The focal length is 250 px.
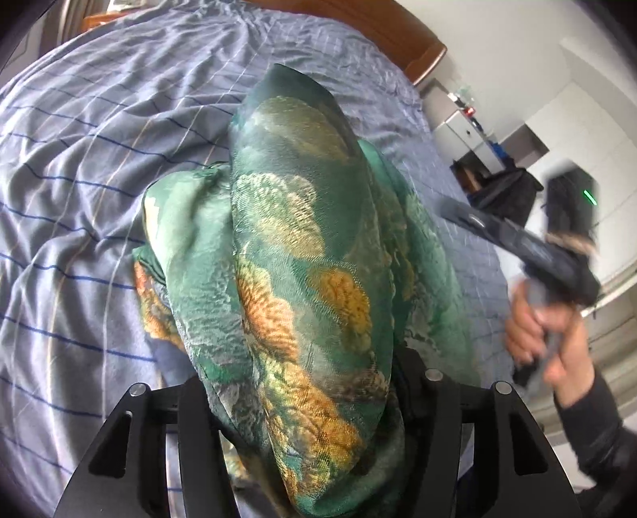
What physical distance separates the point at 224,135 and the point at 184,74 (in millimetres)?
215

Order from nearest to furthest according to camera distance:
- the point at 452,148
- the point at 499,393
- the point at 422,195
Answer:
the point at 499,393
the point at 422,195
the point at 452,148

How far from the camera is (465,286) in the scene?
1.325 feet

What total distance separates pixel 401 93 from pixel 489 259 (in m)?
1.012

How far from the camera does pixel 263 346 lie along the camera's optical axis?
2.50 inches

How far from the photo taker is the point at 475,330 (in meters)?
0.352

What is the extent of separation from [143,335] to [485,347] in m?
0.481

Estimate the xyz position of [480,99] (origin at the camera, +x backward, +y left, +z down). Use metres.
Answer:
(-1.550, -1.471, -1.466)

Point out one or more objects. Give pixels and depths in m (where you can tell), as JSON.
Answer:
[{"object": "white bedside cabinet", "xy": [463, 127], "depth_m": 1.389}, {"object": "green garment", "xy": [303, 239], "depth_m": 0.068}, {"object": "blue checked bed", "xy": [78, 199]}]

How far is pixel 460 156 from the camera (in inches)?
65.07

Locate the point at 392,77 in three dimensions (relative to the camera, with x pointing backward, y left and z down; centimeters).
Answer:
(-106.4, -41.2, -101.1)

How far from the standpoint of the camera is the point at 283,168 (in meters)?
0.074

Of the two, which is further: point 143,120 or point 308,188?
point 143,120

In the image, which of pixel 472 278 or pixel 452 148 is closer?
pixel 472 278

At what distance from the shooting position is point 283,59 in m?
0.602

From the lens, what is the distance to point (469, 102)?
152.0 centimetres

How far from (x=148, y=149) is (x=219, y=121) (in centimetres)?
10.1

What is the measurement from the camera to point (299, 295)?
0.208ft
